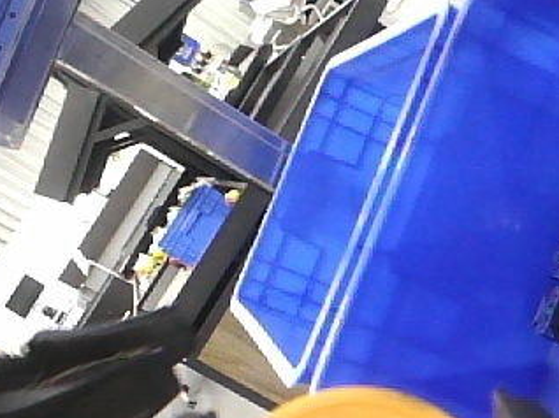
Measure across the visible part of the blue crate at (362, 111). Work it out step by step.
True size ≈ 31.5 cm
Edges: (265, 353), (394, 31)
Apparent size = √((394 − 265)² + (353 − 31)²) = 347 px
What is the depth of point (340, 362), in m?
0.59
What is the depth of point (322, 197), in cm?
104.4
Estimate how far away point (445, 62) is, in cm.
59.8
